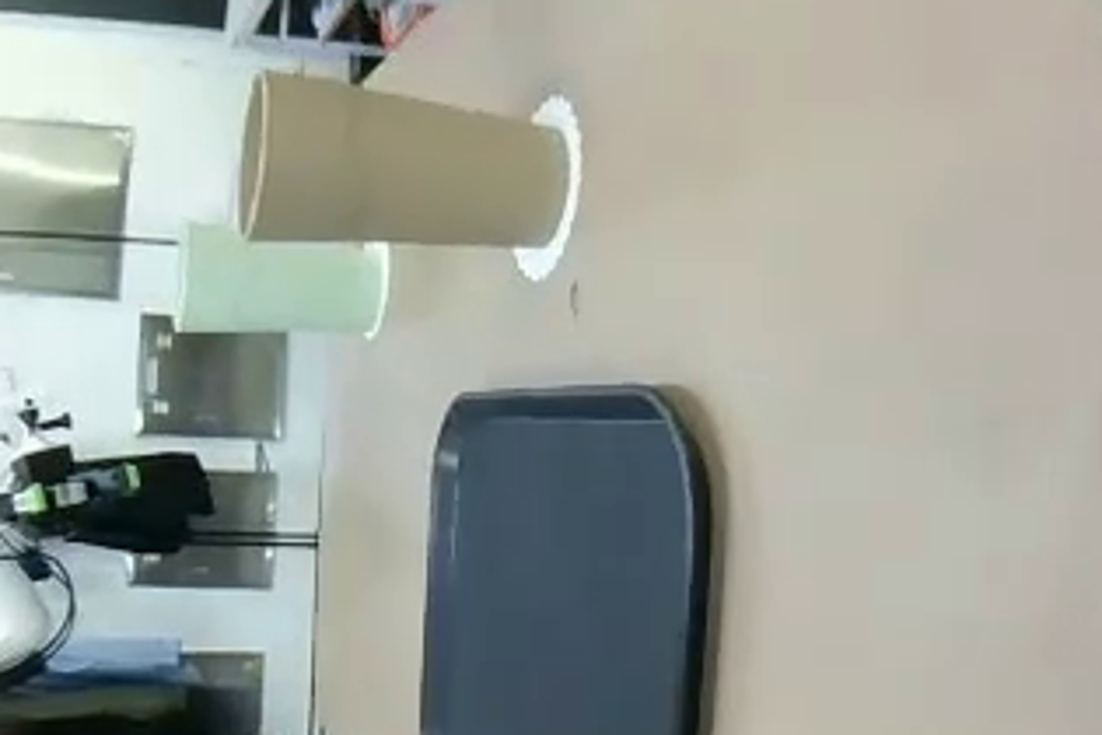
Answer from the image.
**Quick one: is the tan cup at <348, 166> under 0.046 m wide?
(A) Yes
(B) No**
(B)

